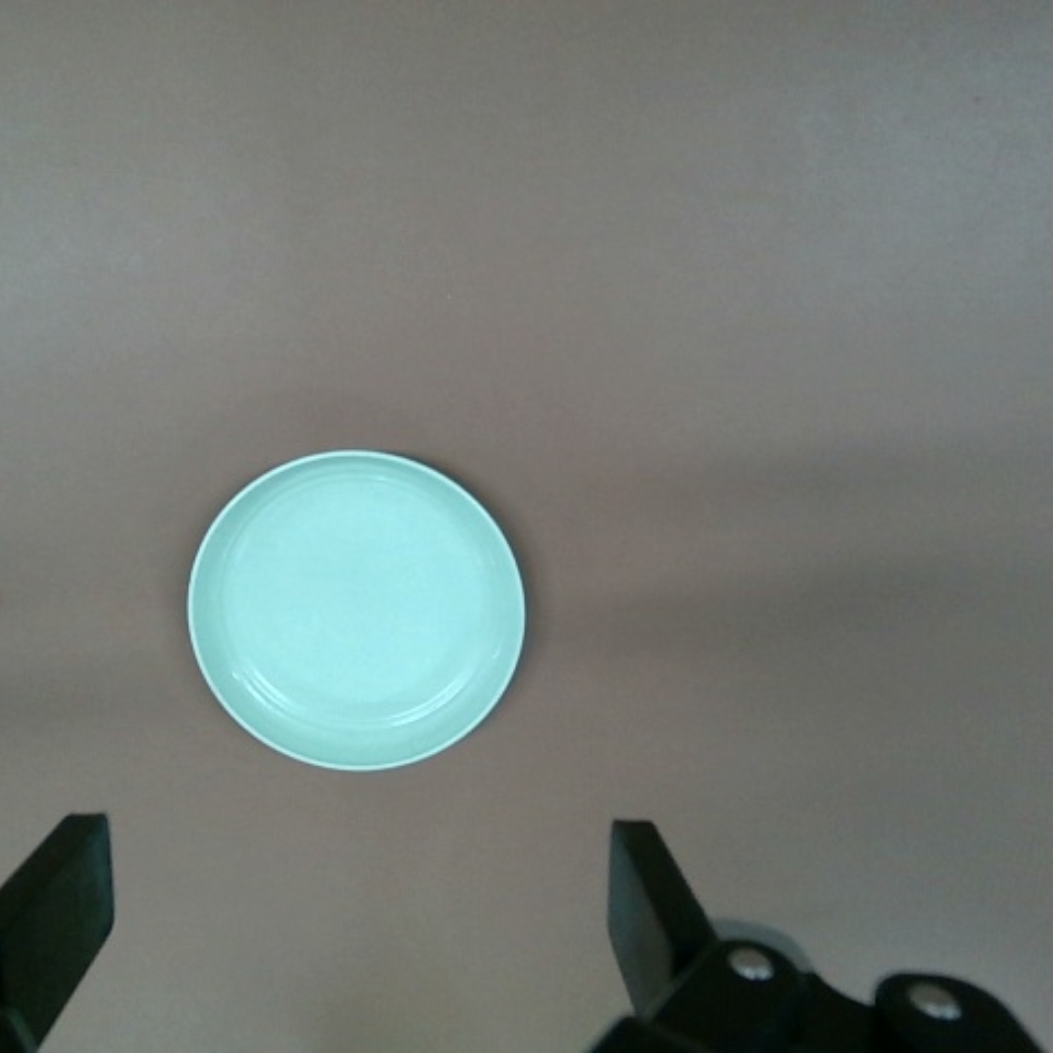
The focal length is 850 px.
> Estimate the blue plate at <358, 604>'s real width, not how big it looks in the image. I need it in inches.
7.8 inches.
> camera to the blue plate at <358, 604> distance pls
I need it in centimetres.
52.2 centimetres.
